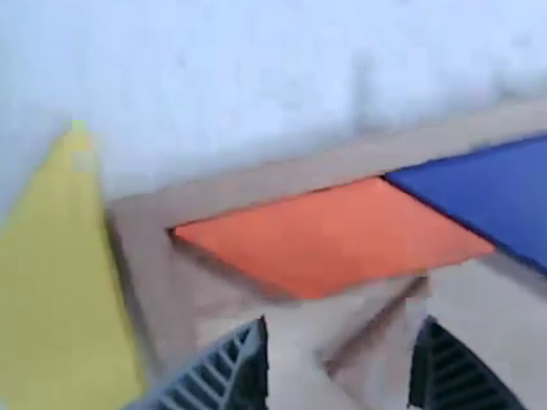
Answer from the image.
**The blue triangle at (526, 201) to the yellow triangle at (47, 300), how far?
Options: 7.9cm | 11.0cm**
11.0cm

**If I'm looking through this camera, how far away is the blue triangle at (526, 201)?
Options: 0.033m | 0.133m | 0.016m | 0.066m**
0.133m

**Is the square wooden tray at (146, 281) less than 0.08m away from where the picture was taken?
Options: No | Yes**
No

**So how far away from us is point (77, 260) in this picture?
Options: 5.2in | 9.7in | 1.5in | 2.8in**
5.2in

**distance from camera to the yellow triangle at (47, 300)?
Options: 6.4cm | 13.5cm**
13.5cm

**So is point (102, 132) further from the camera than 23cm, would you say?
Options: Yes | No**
No

